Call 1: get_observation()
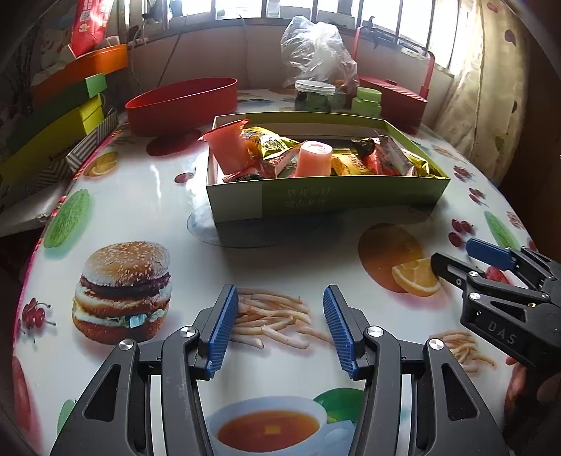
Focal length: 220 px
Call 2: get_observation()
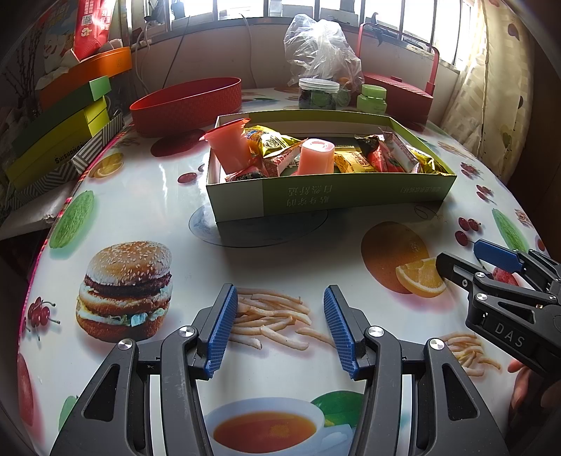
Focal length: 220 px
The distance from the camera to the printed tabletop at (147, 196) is 19cm.
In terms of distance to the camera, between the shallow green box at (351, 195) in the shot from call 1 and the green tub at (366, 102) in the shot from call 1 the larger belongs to the green tub.
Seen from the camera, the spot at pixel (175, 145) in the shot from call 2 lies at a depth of 26cm.
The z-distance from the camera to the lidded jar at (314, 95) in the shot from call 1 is 30cm.
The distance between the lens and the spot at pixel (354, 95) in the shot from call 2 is 39cm.
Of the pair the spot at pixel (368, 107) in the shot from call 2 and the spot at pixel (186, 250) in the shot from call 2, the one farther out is the spot at pixel (368, 107) in the shot from call 2.
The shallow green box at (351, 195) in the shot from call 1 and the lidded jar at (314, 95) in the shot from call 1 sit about 24cm from each other.
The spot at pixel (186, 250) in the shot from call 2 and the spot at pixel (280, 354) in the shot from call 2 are 10cm apart.
